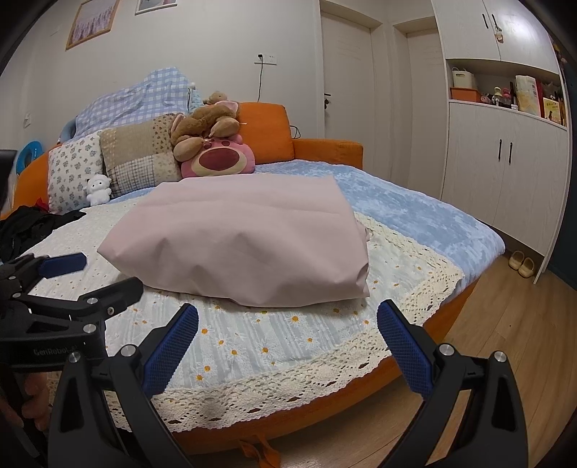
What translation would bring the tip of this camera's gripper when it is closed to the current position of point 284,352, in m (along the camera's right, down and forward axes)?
(-0.004, 0.059, 0.043)

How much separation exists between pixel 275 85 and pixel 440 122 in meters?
1.602

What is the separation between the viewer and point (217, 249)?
20.0 centimetres

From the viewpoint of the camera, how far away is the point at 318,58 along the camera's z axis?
135.7cm

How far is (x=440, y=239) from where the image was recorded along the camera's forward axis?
0.304 meters

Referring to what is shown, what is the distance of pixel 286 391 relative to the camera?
147mm

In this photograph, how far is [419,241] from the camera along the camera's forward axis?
29.8cm

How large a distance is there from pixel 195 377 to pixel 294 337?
0.094 meters

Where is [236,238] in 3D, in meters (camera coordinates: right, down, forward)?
(-0.048, -0.001, 0.200)

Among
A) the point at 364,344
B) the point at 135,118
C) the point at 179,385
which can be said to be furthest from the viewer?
the point at 135,118

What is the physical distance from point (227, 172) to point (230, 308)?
2.804ft

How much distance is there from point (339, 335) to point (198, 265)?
14.7cm

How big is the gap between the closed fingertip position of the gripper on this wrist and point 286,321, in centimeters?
7.8

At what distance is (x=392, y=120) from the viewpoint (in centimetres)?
182.3

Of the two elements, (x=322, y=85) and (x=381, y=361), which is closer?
(x=381, y=361)

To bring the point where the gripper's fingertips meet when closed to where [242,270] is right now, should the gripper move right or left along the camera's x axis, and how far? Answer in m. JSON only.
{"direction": "left", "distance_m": 0.043}

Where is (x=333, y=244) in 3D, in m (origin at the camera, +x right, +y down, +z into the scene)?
(0.042, 0.004, 0.200)

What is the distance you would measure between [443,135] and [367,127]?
0.791 m

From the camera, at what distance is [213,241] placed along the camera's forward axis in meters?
0.202

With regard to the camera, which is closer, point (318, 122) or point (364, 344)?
point (364, 344)

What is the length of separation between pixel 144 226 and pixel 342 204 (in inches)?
9.26

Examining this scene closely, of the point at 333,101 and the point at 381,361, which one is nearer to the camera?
the point at 381,361

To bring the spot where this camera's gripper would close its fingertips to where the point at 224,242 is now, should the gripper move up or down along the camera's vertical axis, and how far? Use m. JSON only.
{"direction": "up", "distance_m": 0.034}

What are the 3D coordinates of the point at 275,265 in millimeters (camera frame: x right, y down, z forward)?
(-11, 22, 193)

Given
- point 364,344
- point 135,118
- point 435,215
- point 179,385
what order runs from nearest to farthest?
point 179,385 → point 364,344 → point 435,215 → point 135,118

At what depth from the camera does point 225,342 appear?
176 mm

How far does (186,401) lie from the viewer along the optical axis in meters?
0.126
